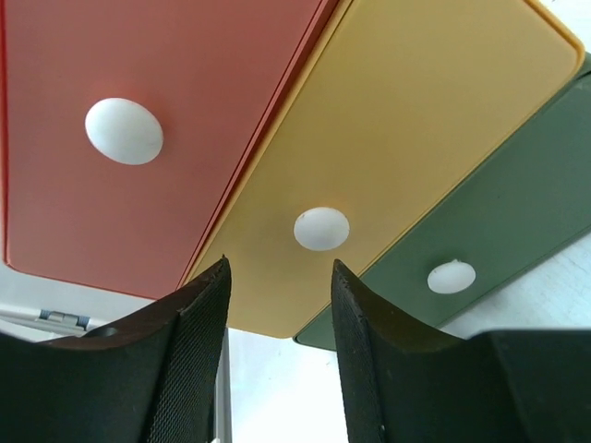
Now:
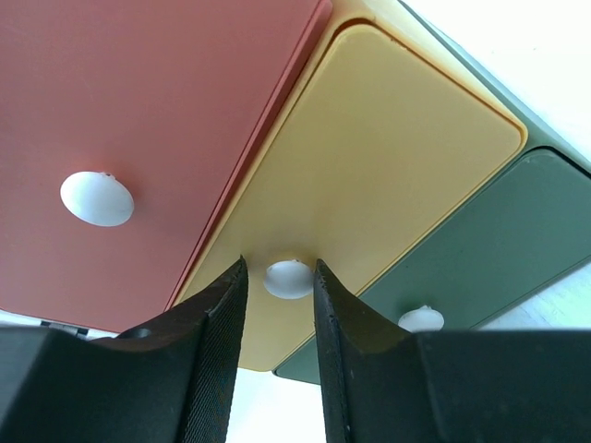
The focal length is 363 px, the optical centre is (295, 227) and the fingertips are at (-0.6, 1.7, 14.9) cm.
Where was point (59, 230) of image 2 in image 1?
[81, 171]
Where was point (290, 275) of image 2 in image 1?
[323, 223]
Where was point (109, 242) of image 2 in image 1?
[135, 185]
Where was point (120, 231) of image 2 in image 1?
[147, 170]
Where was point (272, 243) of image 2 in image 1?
[303, 191]
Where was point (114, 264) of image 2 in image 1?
[138, 211]
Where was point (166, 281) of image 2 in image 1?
[191, 233]
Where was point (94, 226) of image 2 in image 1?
[119, 165]
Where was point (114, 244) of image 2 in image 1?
[139, 187]
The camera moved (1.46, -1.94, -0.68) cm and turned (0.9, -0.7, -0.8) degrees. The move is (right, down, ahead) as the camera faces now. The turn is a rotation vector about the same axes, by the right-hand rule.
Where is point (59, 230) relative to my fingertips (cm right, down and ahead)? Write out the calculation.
Match in image 1: (81, 171)
Lens distortion: small
With the camera's turn undone = (81, 171) rotated by (-0.9, 0.7, 0.8) degrees = (88, 174)
Shift in y = 174 - 230 = -56 px
Pixels from centre = 174 - 227 = -53 px
Depth = (focal length × move down - pixels from centre × move ahead) / shift = (363 × (-1.94) - (-53) × (-0.68)) / (-56) = (-704.22 - 36.04) / (-56) = -740.26 / (-56) = 13.2 cm
Right of the camera = (x - centre x) × depth / focal length = (59 - 295) × 13.2 / 363 = -8.6 cm
Down from the camera = (y - centre y) × depth / focal length = (230 - 227) × 13.2 / 363 = 0.1 cm
Offset = (right, down, depth) - fingertips = (-8.6, 0.1, 13.2) - (-0.6, 1.7, 14.9) = (-8.0, -1.6, -1.7) cm
Is that point where the fingertips would close? no
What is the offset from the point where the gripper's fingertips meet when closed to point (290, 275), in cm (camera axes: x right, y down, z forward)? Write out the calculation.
Match in image 1: (323, 223)
Lens distortion: small
With the camera's turn undone = (323, 223) rotated by (-0.9, 0.7, 0.8) degrees = (327, 229)
Shift in y = 229 - 275 = -46 px
Pixels from centre = 229 - 227 = 2 px
Depth = (focal length × move down - pixels from centre × move ahead) / shift = (363 × (-1.94) - 2 × (-0.68)) / (-46) = (-704.22 - (-1.36)) / (-46) = -702.86 / (-46) = 15.3 cm
Right of the camera = (x - centre x) × depth / focal length = (290 - 295) × 15.3 / 363 = -0.2 cm
Down from the camera = (y - centre y) × depth / focal length = (275 - 227) × 15.3 / 363 = 2.0 cm
Offset = (right, down, depth) - fingertips = (-0.2, 2.0, 15.3) - (-0.6, 1.7, 14.9) = (0.4, 0.3, 0.4) cm
Is that point where the fingertips would close? yes
